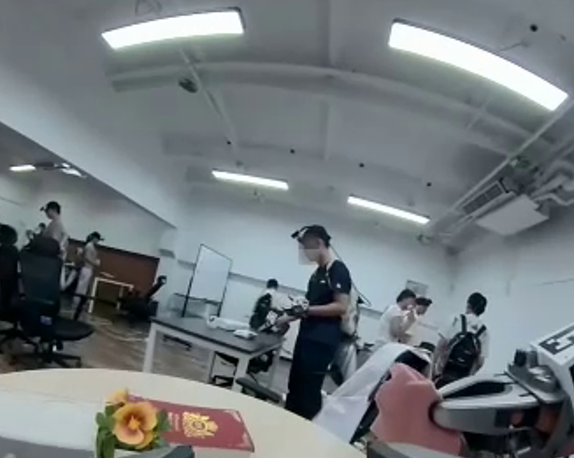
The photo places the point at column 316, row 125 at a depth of 3.72m.
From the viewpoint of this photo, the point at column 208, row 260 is 4.48m away.
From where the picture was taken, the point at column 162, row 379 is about 0.71m away.
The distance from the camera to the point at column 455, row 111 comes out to 2.71m.
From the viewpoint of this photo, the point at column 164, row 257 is 5.42m away.
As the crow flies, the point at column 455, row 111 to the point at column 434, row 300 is 3.45m.
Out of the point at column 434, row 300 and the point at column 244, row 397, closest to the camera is the point at column 244, row 397.
